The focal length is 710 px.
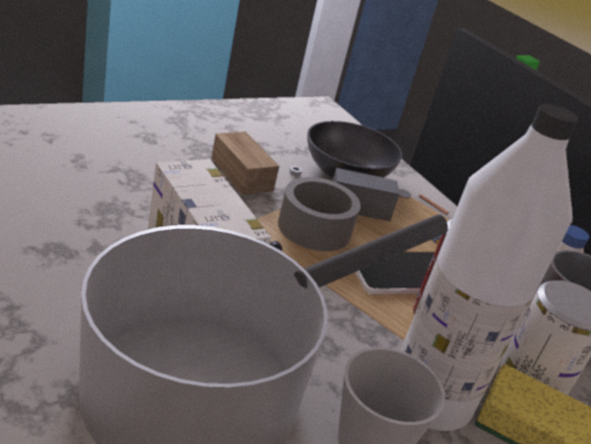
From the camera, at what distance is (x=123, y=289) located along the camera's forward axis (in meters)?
0.651

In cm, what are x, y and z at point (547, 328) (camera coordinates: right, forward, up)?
(24.6, 69.1, -10.4)

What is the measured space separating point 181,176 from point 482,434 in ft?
1.338

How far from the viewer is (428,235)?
2.301 feet

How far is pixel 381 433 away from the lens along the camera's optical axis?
1.888 feet

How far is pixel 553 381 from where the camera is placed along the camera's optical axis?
0.711m

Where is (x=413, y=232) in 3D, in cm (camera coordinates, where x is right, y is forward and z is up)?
(11.5, 69.4, -1.0)

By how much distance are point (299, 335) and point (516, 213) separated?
0.225 meters

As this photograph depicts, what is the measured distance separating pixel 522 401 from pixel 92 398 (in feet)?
1.294

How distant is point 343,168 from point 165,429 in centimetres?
53.7

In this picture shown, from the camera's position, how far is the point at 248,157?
3.141 feet

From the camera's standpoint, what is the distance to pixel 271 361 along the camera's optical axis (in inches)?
27.32

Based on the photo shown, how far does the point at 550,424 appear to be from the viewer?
0.657 metres

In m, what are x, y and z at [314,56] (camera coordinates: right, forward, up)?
(0.056, 2.158, 0.497)

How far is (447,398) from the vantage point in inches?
25.51

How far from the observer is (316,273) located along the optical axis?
0.641 meters
